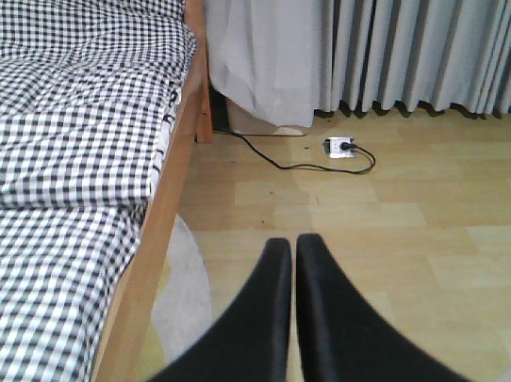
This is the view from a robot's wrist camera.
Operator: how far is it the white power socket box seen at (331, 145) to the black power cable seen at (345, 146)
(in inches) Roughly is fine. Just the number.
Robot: 2
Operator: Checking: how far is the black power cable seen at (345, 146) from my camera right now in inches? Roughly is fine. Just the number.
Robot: 75
